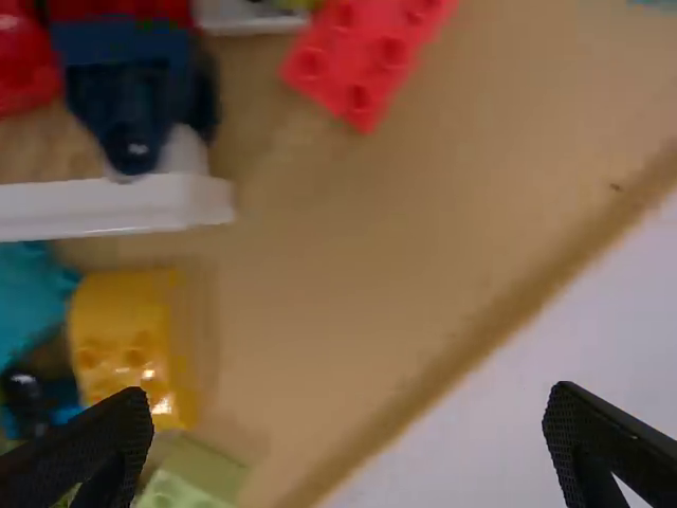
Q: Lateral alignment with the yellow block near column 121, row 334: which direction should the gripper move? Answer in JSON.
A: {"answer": "left"}
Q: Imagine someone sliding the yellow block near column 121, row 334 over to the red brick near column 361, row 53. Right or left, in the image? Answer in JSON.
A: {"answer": "right"}
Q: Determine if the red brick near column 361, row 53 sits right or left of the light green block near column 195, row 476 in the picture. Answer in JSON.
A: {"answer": "right"}
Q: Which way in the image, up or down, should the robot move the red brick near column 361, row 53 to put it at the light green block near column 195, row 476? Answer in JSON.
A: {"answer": "down"}
